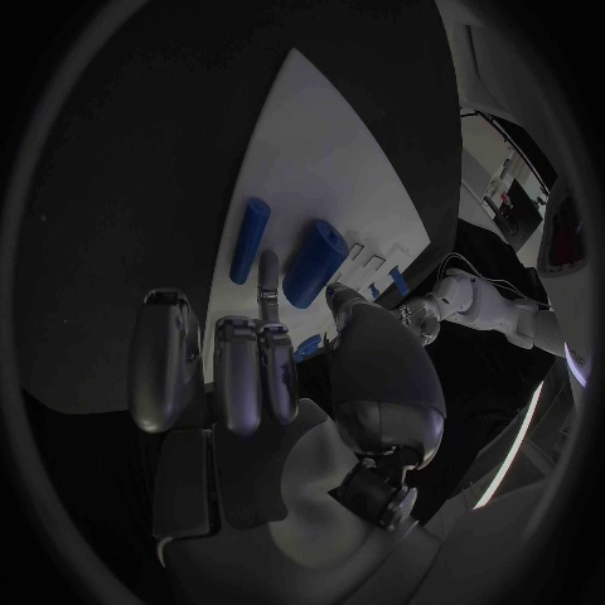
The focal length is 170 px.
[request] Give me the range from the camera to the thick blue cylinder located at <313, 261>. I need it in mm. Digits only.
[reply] 107
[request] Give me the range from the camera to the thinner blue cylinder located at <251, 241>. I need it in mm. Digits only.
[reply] 89
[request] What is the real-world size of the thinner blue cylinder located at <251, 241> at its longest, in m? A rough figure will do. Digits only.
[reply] 0.05
